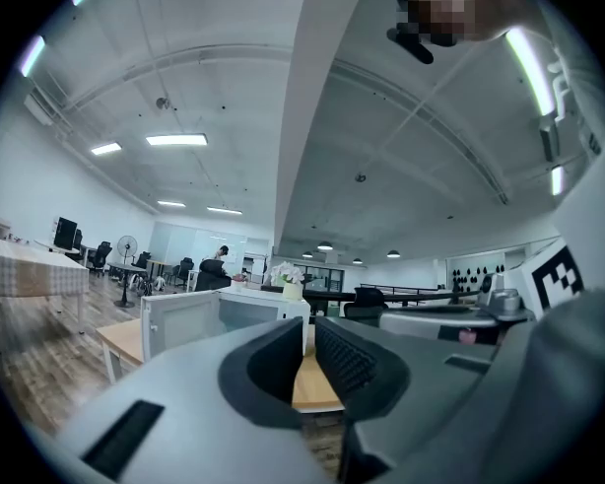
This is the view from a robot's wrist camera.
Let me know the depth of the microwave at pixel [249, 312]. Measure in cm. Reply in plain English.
Around 79 cm.
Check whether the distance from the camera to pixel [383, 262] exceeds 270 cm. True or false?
true
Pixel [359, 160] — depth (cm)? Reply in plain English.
About 206 cm.
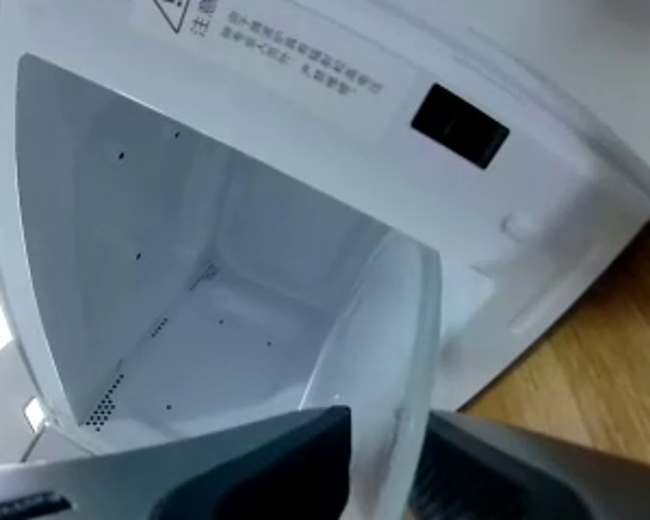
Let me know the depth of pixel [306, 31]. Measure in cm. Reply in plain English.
Around 6 cm.
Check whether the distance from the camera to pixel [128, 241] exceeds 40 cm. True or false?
false
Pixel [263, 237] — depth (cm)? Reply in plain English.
About 39 cm.
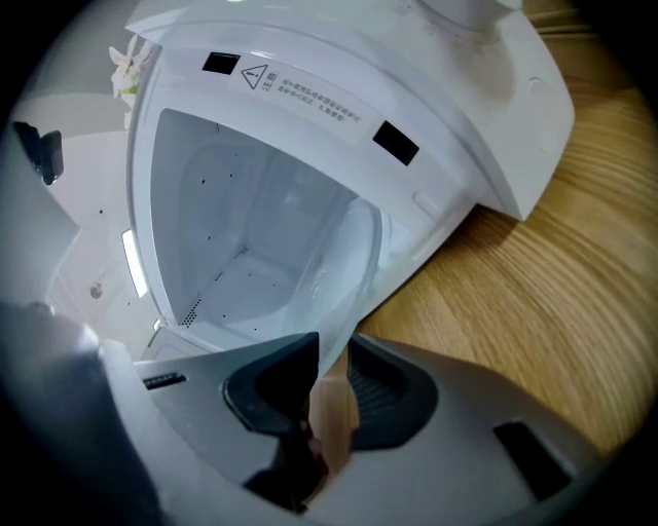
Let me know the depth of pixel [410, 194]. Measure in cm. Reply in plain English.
Around 7 cm.
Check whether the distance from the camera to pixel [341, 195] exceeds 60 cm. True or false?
false
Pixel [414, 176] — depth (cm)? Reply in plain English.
About 7 cm.
